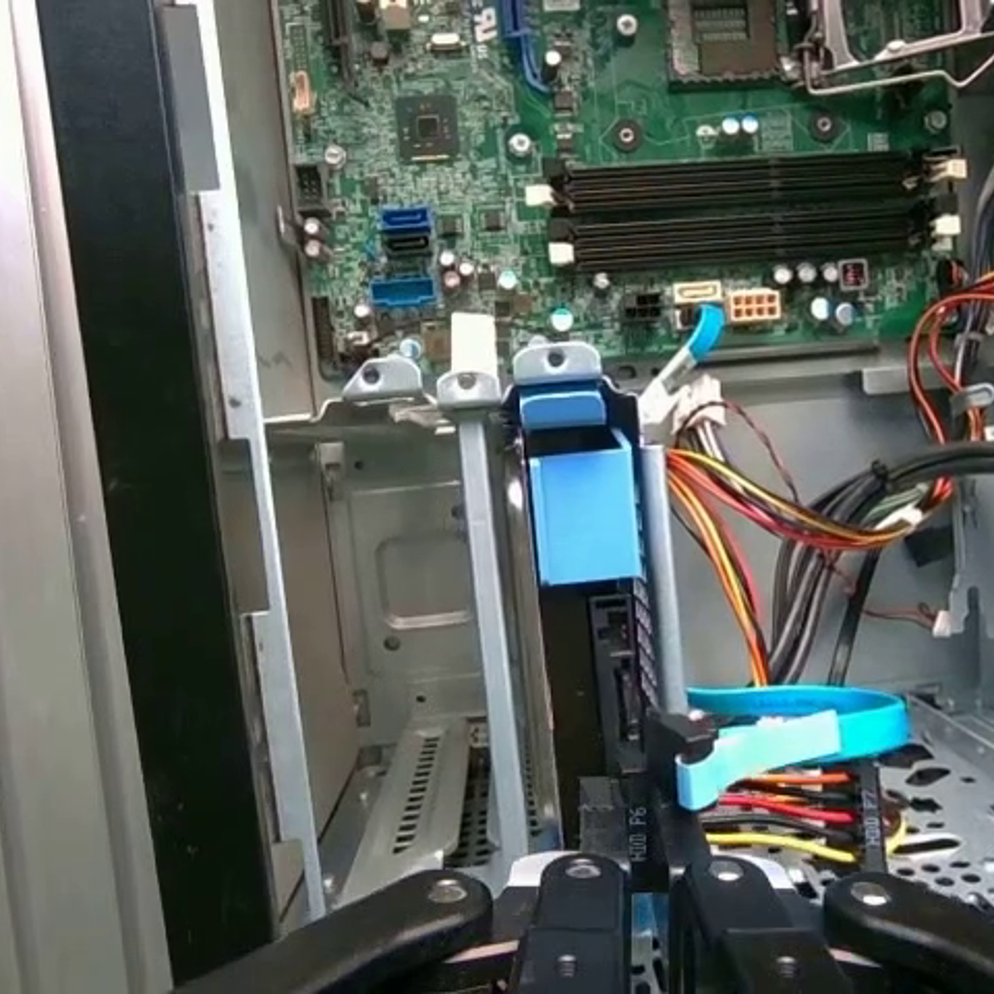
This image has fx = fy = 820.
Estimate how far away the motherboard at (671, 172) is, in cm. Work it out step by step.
Actual size ≈ 23.7 cm
Edge pixels: (294, 189), (942, 161)
Size in the image = √((942 − 294)² + (189 − 161)²) = 649 px
Distance from the camera = focal length × actual size ÷ size in the image = 820 × 23.7 ÷ 649 = 29.9 cm
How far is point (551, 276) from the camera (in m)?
0.30
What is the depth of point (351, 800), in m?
0.28
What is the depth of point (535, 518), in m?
0.17
